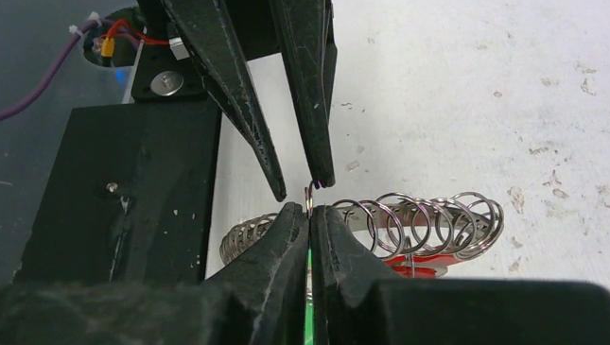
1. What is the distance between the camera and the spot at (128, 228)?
I'd say 310 mm.
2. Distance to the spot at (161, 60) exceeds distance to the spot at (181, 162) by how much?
Roughly 55 mm farther from the camera.
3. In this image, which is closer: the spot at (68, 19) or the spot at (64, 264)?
The spot at (64, 264) is nearer.
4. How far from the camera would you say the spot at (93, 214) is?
Close to 318 mm.
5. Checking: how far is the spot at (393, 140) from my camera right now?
Around 331 mm.
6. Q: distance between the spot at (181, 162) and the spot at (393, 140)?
approx 174 mm
